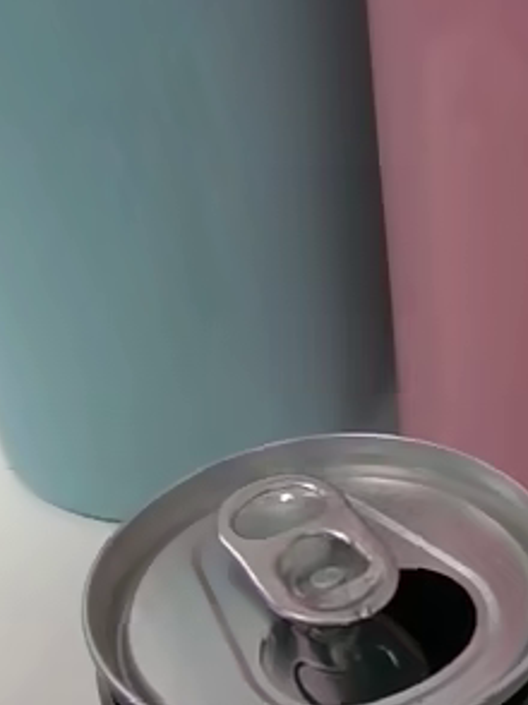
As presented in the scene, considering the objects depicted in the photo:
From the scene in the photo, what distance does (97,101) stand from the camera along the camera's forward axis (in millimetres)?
222

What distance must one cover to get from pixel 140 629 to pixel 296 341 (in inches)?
6.28

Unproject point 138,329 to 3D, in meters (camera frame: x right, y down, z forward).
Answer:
(-0.032, -0.005, 0.248)

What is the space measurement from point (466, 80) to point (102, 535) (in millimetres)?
179

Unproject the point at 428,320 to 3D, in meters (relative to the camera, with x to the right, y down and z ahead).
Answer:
(0.034, -0.007, 0.198)

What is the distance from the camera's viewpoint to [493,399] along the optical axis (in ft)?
0.60

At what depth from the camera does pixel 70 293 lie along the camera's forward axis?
0.25 m

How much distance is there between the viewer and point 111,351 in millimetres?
253

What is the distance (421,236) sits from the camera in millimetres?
190

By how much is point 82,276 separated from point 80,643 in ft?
0.31

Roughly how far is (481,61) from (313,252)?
0.09m

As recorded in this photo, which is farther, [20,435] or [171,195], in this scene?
[20,435]

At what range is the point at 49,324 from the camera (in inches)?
10.08

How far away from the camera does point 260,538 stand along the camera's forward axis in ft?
0.35

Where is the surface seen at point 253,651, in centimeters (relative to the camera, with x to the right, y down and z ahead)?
(-0.1, 3.0, 9.4)

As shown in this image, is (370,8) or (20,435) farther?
(20,435)

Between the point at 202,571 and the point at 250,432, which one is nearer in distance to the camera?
the point at 202,571

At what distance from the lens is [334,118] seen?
0.23 meters

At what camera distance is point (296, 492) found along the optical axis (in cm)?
11.4

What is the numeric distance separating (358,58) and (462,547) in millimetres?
160

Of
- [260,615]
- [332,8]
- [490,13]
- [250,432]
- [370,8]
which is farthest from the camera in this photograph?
[250,432]

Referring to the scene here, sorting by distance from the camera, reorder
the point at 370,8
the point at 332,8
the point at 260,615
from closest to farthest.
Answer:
the point at 260,615 → the point at 370,8 → the point at 332,8

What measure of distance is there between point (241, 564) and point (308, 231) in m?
0.15
